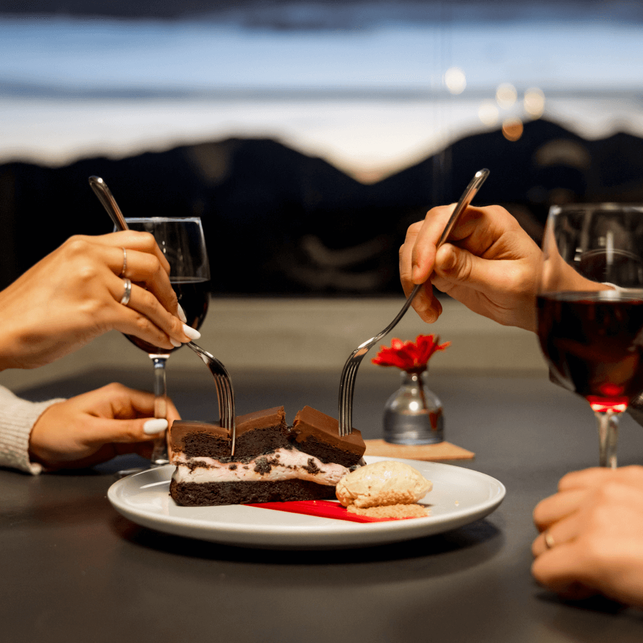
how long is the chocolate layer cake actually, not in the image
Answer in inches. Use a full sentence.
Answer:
The estimate for the length of the chocolate layer cake is 4.8 inches.
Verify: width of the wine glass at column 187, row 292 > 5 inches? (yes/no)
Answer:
No.
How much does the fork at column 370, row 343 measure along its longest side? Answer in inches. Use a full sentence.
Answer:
Taking its longest dimension, the fork at column 370, row 343 measures about 8.1 inches.
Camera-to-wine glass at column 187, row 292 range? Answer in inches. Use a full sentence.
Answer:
Seen from the camera, the wine glass at column 187, row 292 lies at a depth of 32.9 inches.
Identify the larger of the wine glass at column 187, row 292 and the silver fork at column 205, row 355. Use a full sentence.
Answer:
Going by longest dimension, the larger of the wine glass at column 187, row 292 and the silver fork at column 205, row 355 is the silver fork.
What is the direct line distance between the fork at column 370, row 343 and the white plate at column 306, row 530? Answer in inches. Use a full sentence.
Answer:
The actual distance between the fork at column 370, row 343 and the white plate at column 306, row 530 is close to 7.3 inches.
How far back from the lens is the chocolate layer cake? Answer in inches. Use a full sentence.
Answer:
The distance from the camera to the chocolate layer cake is 29.8 inches.
